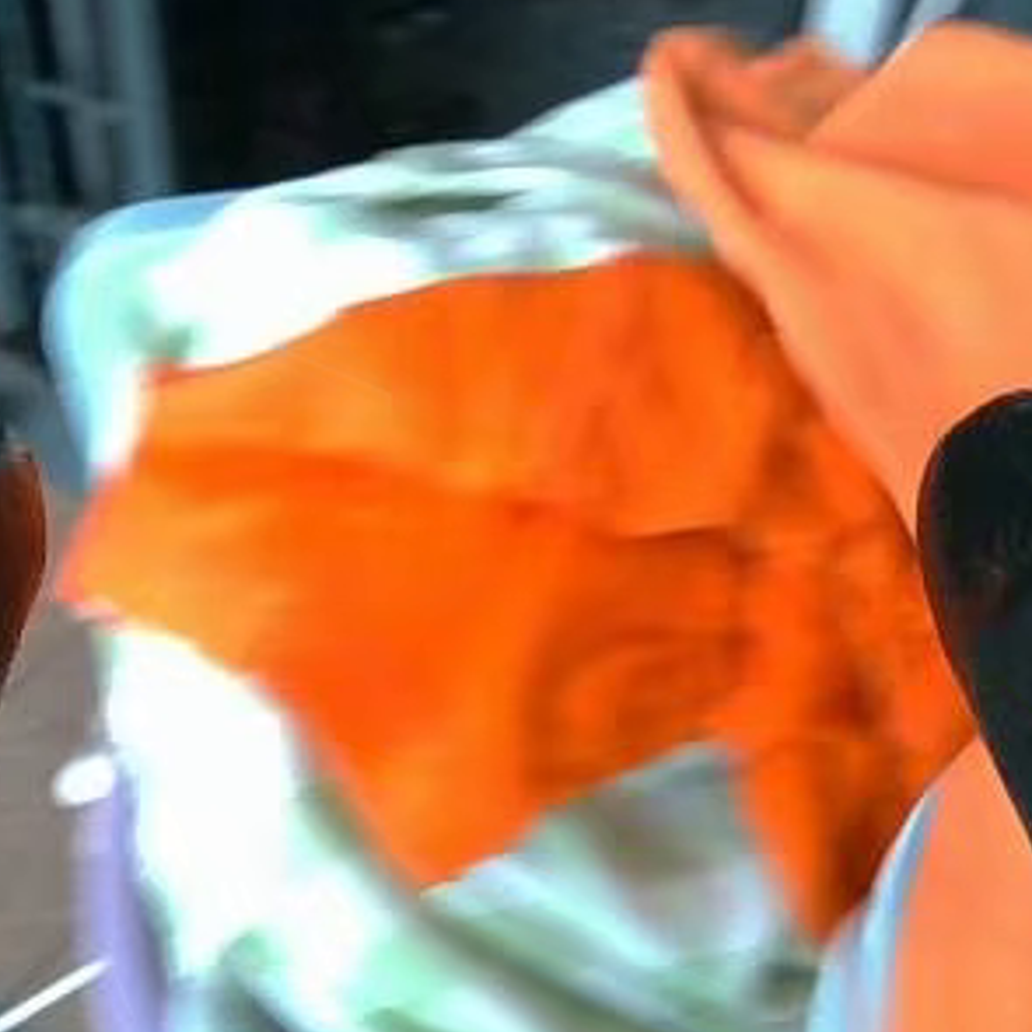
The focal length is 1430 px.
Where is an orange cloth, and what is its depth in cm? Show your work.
Pixel: (536, 536)
Edges: (362, 816), (767, 329)
Apparent span = √((767 - 362)² + (816 - 329)²) = 633 px
Physical span ≈ 12.0 cm
Distance = focal length × physical span / apparent span = 1430 × 12.0 / 633 = 27.1 cm
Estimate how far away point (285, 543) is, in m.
0.257
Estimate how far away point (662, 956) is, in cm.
22.6
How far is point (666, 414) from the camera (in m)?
0.263
